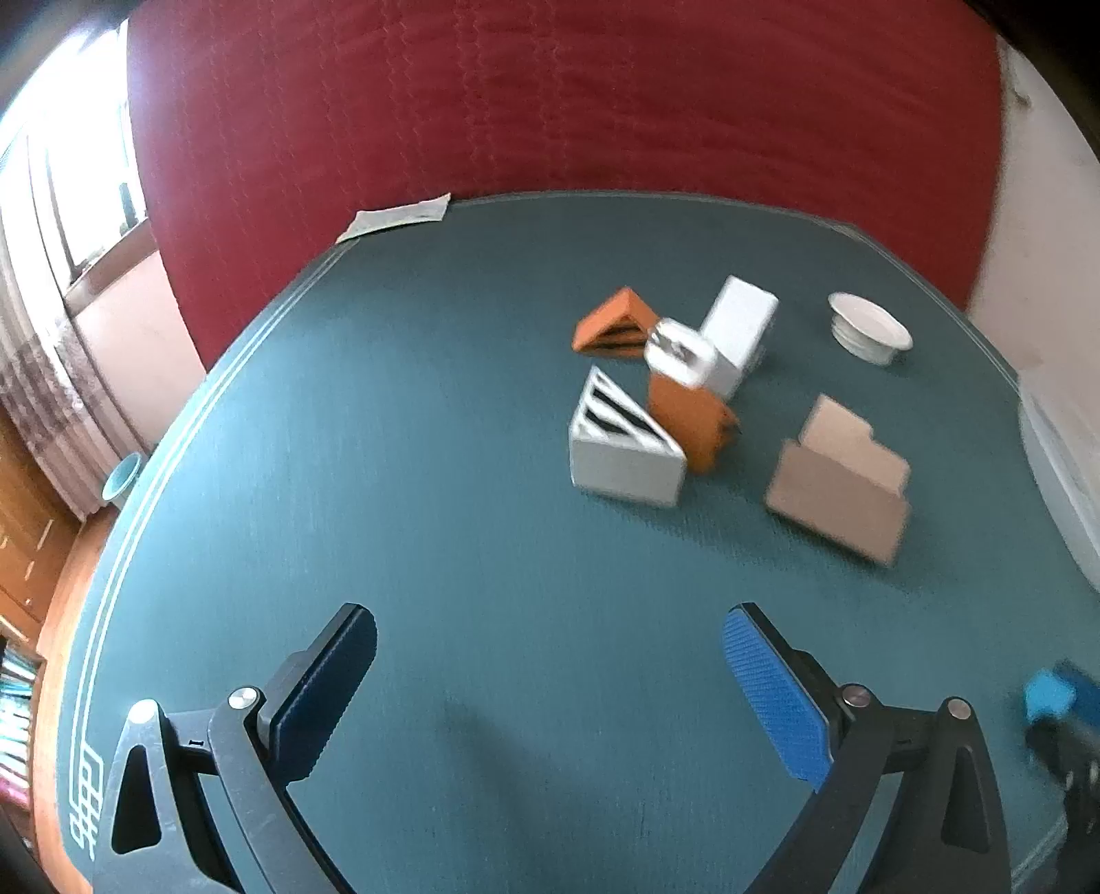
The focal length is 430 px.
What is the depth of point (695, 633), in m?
0.134
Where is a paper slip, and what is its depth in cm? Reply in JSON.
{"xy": [396, 217], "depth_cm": 50.6}
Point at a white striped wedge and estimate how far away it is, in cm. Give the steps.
Location: (623, 448)
Endpoints: (570, 422), (687, 460)
Size in pixels = √((687 − 570)² + (460 − 422)²) = 123 px
Physical size ≈ 4.5 cm
Distance = focal length × physical size / size in pixels = 430 × 4.5 / 123 = 15.7 cm
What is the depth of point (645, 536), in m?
0.162
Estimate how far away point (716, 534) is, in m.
0.159
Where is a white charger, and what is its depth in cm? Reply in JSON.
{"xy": [681, 355], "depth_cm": 17.1}
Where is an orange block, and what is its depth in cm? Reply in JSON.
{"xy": [691, 420], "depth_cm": 16.4}
